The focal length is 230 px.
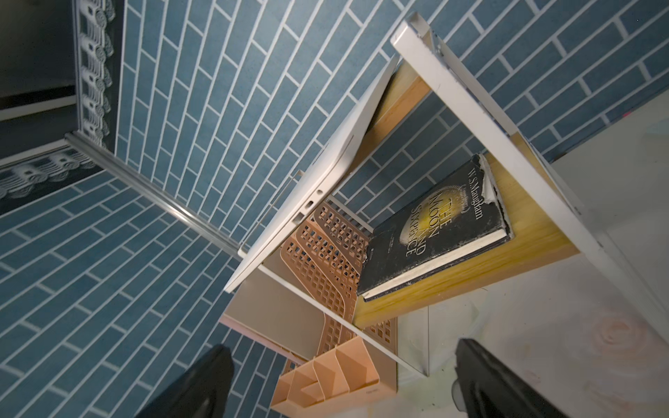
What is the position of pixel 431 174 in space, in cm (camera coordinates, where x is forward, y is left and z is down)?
(55.9, -22.5, -9.1)

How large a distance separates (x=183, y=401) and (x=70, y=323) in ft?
2.384

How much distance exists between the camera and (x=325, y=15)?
17.27 inches

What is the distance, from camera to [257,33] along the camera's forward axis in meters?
0.479

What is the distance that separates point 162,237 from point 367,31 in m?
0.765

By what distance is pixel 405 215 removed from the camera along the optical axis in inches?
16.22

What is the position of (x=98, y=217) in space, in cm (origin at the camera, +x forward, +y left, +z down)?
(65.1, 66.4, 0.5)

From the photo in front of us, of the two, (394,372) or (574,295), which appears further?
(394,372)

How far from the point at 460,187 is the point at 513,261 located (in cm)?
12.8

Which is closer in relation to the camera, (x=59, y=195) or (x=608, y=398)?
(x=608, y=398)

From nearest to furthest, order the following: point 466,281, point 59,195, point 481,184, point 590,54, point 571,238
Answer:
1. point 571,238
2. point 466,281
3. point 481,184
4. point 590,54
5. point 59,195

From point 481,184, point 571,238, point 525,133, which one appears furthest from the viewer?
point 525,133

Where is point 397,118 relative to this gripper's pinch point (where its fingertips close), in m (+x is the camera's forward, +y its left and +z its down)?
(0.069, -0.042, -0.114)

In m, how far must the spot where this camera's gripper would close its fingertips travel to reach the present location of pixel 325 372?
0.567

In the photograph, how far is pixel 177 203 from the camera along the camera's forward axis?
0.797 metres

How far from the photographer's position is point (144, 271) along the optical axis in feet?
2.144

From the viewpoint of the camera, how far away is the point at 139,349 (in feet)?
1.847

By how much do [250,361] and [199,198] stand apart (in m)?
0.504

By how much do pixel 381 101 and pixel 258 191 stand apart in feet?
1.896

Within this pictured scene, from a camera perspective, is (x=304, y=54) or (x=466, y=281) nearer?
(x=466, y=281)

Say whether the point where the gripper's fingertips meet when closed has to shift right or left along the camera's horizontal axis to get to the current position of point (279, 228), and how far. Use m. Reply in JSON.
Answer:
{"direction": "left", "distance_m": 0.046}

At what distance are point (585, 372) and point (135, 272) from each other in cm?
91.0

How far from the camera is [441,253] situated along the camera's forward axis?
27.4 centimetres

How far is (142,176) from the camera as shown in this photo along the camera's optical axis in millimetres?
772

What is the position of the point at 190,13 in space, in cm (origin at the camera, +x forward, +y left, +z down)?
(48.1, 30.1, -38.6)

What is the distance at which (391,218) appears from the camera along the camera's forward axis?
449mm

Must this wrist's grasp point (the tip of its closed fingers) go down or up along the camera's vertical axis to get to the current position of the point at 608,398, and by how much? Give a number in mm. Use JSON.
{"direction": "down", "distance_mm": 121}
